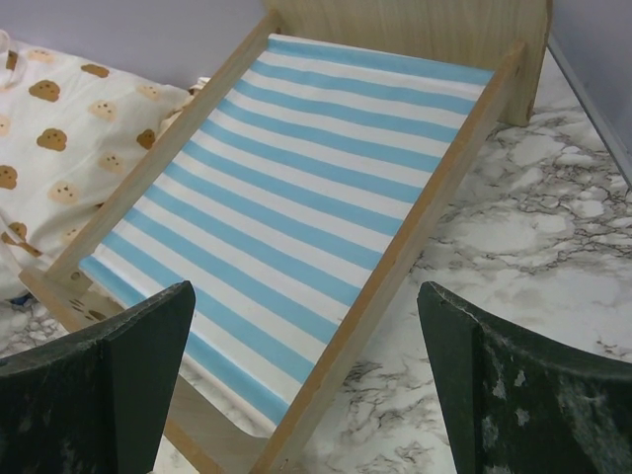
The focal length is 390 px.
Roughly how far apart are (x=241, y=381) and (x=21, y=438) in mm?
295

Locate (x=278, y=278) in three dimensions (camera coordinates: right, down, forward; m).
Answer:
(-0.041, 0.040, 0.394)

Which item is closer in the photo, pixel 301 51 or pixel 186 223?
pixel 186 223

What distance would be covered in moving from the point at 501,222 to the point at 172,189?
40.5cm

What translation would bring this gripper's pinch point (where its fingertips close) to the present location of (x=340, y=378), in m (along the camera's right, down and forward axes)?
(0.024, 0.099, 0.182)

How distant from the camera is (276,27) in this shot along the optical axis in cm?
56.7

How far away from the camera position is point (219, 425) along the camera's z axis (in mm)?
343

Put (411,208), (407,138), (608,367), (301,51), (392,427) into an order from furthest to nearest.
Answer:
(301,51), (407,138), (392,427), (411,208), (608,367)

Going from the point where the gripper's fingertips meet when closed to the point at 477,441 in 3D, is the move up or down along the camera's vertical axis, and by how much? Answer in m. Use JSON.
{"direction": "down", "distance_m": 0.030}

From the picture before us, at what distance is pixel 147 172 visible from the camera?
0.499m

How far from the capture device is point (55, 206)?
540 mm

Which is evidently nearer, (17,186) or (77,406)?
(77,406)

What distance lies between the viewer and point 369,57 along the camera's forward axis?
47.0 cm

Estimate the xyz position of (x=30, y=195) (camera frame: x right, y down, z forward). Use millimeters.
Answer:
(-405, -63, 536)

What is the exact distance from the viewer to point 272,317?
1.225 ft

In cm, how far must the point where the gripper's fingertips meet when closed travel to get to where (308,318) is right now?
21.9

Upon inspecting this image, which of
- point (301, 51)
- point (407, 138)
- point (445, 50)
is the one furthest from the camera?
point (301, 51)

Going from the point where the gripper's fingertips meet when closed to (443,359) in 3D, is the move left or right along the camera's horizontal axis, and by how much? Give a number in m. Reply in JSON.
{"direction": "right", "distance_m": 0.044}

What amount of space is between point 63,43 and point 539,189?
2.453 feet

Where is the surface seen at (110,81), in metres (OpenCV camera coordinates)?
(-0.331, -0.251, 0.606)

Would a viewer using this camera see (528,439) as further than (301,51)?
No

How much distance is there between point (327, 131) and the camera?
46.3 cm

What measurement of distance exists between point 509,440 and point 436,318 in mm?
50

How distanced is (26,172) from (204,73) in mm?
332

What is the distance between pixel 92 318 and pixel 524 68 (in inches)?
21.13

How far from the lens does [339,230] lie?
0.398 meters

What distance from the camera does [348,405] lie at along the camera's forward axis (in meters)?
0.401
